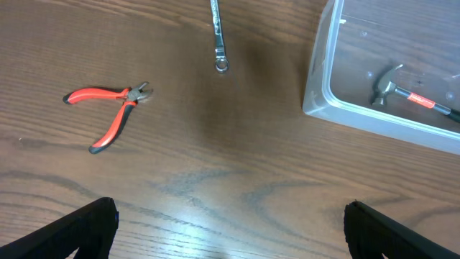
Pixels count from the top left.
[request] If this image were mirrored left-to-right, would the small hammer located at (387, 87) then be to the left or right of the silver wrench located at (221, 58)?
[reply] left
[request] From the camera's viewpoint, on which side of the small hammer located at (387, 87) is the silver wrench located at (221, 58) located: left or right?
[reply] left
